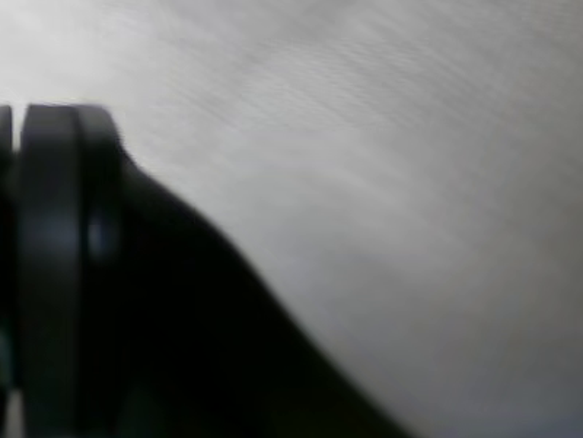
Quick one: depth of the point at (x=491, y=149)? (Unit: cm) 27.8
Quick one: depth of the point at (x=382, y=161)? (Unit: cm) 28.1
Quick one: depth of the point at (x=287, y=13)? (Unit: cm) 24.2
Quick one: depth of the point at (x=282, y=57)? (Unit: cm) 25.2
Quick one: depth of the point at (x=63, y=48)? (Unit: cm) 24.7
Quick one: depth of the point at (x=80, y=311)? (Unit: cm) 8.9
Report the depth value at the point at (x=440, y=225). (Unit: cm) 30.1
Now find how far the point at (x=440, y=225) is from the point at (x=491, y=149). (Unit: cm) 3.5
